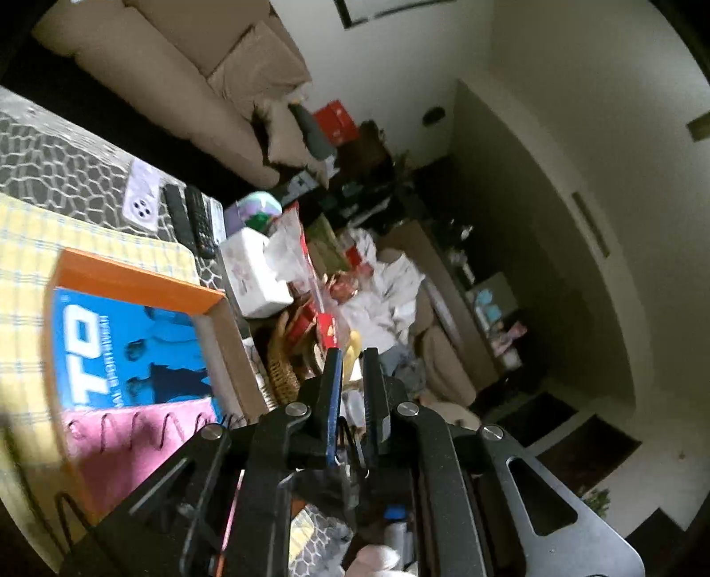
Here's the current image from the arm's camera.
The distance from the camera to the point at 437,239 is 2.1 m.
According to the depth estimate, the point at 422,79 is 2.0 m from the camera.
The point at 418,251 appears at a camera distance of 2.0 m.
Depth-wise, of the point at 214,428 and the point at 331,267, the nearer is the point at 214,428.
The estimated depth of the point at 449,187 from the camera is 3.6 m.
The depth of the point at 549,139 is 1.8 m.
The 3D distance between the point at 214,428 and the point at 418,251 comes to 2.1 m.
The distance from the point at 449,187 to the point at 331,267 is 3.6 m.
